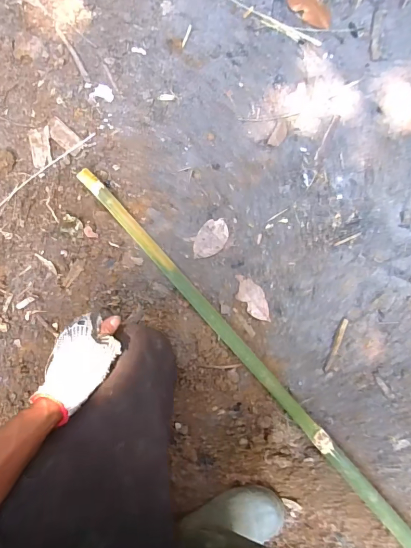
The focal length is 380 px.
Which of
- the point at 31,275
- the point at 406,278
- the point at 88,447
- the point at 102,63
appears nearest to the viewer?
the point at 88,447

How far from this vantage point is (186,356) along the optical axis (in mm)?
665

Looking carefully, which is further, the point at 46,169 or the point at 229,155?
the point at 229,155

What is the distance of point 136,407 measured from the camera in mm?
474

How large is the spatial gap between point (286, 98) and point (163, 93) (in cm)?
23.7

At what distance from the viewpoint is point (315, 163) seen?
2.503 ft

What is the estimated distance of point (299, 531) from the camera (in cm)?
71.7

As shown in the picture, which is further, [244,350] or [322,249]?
[322,249]

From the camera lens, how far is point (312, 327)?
71.1 cm

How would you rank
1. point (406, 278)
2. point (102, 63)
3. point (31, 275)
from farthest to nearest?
point (406, 278) > point (102, 63) > point (31, 275)

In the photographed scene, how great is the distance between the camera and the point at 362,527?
2.355 feet

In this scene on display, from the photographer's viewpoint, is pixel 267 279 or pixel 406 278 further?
pixel 406 278

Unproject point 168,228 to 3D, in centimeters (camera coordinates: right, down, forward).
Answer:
(-6.9, -7.8, 65.1)

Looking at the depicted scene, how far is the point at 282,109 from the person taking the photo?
756 mm

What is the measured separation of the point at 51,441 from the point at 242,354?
1.100 ft

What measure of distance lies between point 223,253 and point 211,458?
1.211 ft

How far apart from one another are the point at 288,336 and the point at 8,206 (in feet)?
1.746

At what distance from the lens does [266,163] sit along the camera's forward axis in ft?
2.371

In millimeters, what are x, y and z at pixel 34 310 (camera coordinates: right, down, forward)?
(-288, 61, 598)

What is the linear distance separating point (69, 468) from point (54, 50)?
66.9cm

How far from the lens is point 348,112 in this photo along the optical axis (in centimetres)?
76.9

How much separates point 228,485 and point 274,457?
9.4 centimetres

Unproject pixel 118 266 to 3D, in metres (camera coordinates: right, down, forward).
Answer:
(-0.151, -0.012, 0.630)
